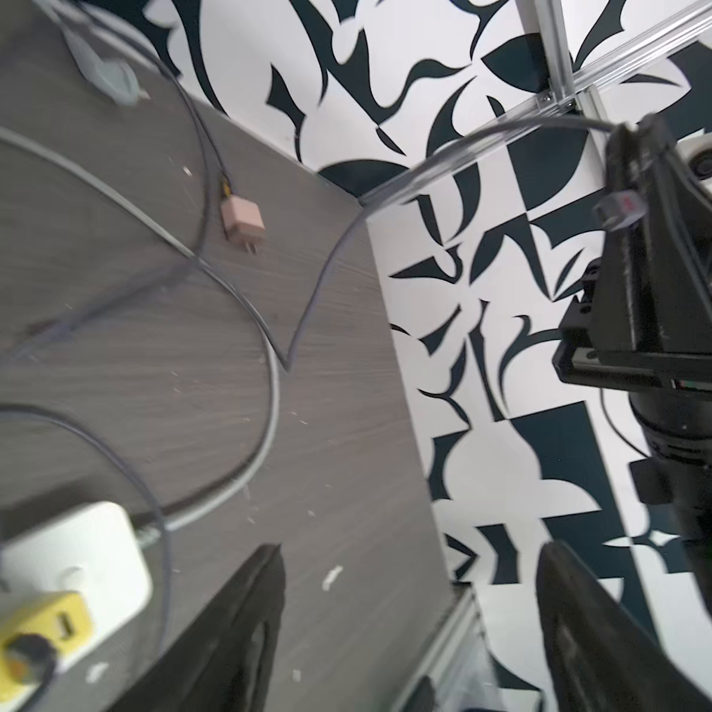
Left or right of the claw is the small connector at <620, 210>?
right
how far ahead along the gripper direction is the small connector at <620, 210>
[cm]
8.1 cm
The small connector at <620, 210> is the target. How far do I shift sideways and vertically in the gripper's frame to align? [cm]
7.6 cm right, 6.4 cm up
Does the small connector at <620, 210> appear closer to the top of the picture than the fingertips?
yes
